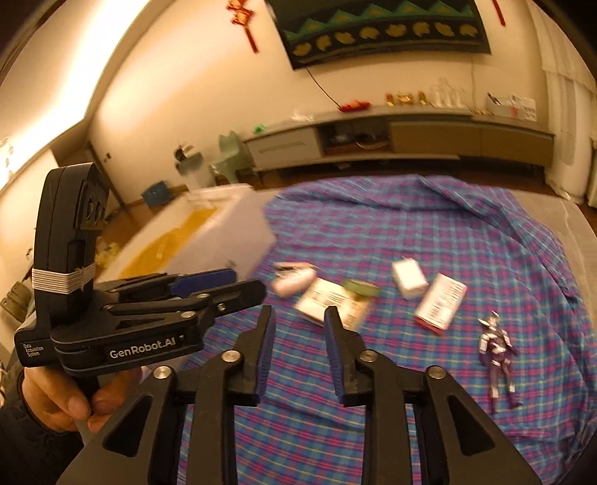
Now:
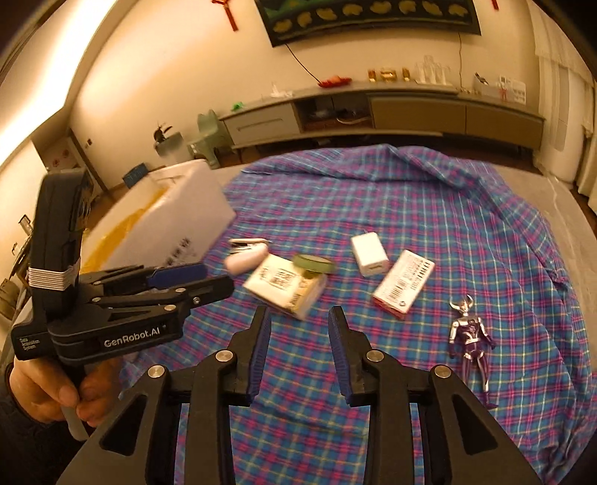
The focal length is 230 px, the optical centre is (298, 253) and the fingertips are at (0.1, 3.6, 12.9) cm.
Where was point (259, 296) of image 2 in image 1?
[312, 317]
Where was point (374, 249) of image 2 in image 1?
[414, 274]
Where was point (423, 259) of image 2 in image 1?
[455, 281]
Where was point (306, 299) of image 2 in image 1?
[359, 320]
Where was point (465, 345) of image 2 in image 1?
[493, 354]
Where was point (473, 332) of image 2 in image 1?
[499, 343]
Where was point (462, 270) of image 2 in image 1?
[489, 291]
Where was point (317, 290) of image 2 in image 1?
[368, 312]
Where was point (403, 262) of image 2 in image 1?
[438, 285]
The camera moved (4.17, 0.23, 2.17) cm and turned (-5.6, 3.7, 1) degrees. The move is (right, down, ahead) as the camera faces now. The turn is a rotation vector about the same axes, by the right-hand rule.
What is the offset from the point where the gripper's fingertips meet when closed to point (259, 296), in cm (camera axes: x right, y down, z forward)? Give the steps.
Same point in image 1: (312, 317)
Lens distortion: small
Corrected for the turn = (312, 317) rotated by (5.6, -3.7, -1) degrees = (298, 293)
Shift in x = 298 − 259 = 39 px
Pixels from centre = 298 − 298 = 0 px
Depth = (focal length × move right − pixels from centre × move ahead) / shift = (230 × 4.17 − 0 × 2.17) / 39 = (959.1 − 0) / 39 = 959.1 / 39 = 24.6 cm
Right of the camera = (x − centre x) × depth / focal length = (259 − 298) × 24.6 / 230 = -4.2 cm
Down from the camera = (y − centre y) × depth / focal length = (296 − 253) × 24.6 / 230 = 4.6 cm
From the fingertips = (right, down, depth) − fingertips = (-4.2, 4.6, 24.6) − (0.1, 3.6, 12.9) = (-4.3, 1.0, 11.7) cm
Between the fingers? no
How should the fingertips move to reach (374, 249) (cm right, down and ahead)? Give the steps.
Same point in image 1: (414, 274)
Lens distortion: too large to triangulate
Estimated depth ≈ 23.9 cm
Right of the camera ≈ 8.2 cm
Down from the camera ≈ -0.4 cm
From the fingertips = (right, down, depth) − fingertips = (8.2, -0.4, 23.9) − (0.1, 3.6, 12.9) = (8.1, -4.0, 11.0) cm
Between the fingers? no
